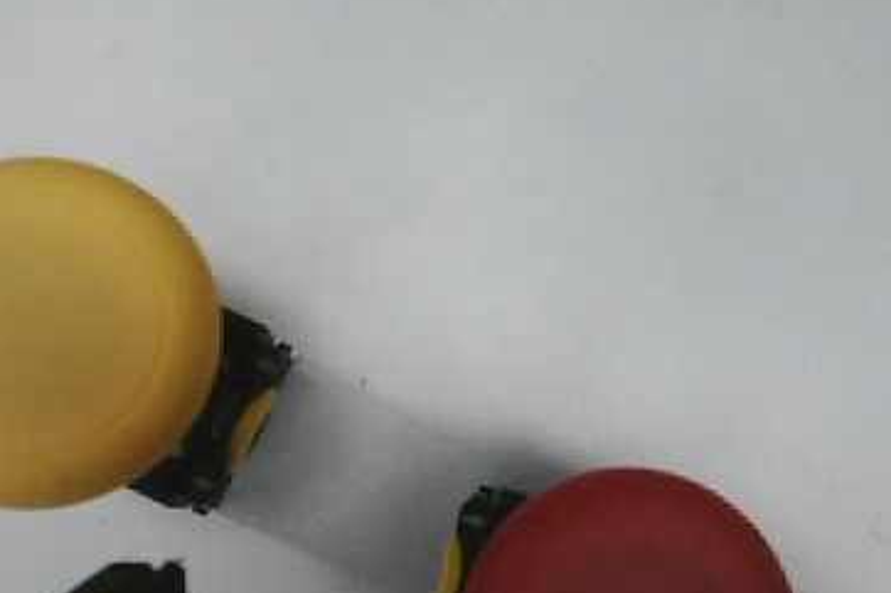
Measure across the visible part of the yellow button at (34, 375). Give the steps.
Physical size ≈ 3.8 cm
Opposite edges: (34, 158), (34, 505)
Size in pixels = 505 - 158 = 347 px
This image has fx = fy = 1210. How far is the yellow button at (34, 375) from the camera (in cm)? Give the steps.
Depth = focal length * physical size / size in pixels = 1210 * 3.8 / 347 = 13.3 cm
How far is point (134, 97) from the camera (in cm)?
21.1
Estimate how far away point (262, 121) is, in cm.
21.3
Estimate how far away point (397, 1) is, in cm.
21.9
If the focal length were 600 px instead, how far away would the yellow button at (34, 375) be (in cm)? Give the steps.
Depth = focal length * physical size / size in pixels = 600 * 3.8 / 347 = 6.6 cm
